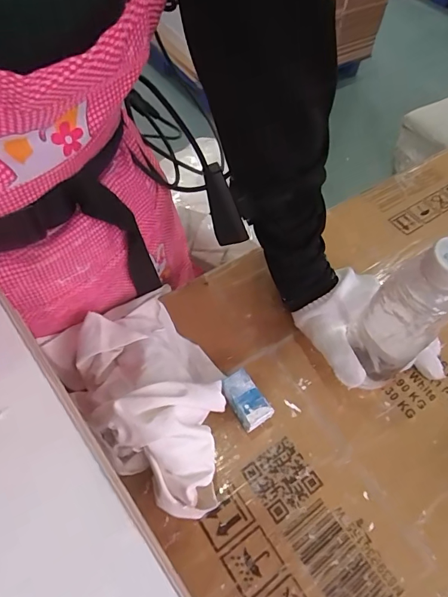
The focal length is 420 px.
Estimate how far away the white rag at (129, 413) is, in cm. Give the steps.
Edges: (89, 312), (211, 510)
Actual span ≈ 19.3 cm
Span in the image = √((211 - 89)² + (510 - 312)²) = 233 px
Distance from the camera = focal length · actual span / span in the image = 420 · 19.3 / 233 = 34.8 cm
